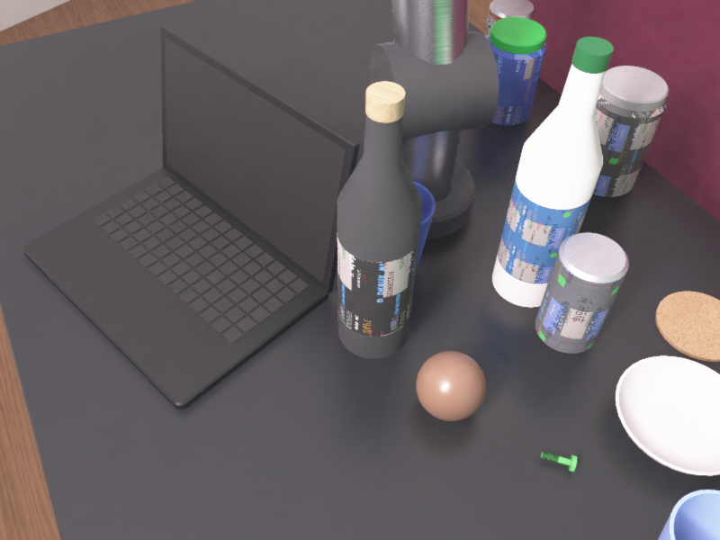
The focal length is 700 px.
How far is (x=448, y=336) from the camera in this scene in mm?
754

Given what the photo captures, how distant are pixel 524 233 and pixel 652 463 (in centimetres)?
25.0

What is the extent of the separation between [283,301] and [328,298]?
0.052m

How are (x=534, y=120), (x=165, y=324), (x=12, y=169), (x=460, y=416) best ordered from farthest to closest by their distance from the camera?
(x=534, y=120) > (x=12, y=169) > (x=165, y=324) > (x=460, y=416)

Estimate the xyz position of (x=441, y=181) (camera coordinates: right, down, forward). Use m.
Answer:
(0.096, -0.104, 0.821)

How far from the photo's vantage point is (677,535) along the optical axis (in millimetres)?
572

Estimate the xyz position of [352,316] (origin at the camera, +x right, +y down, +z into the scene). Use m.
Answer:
(-0.008, 0.046, 0.691)

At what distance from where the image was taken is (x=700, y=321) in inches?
30.23

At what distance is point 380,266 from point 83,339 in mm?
342

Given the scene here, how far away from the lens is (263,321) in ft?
2.452

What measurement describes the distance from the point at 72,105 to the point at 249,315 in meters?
0.495

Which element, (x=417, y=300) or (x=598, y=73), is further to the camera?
(x=417, y=300)

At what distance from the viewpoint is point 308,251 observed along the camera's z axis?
77.0 centimetres

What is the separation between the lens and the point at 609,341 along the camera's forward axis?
0.753m

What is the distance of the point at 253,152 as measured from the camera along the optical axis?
769 mm

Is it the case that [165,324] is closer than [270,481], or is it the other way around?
[270,481]

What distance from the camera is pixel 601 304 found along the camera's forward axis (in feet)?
2.224
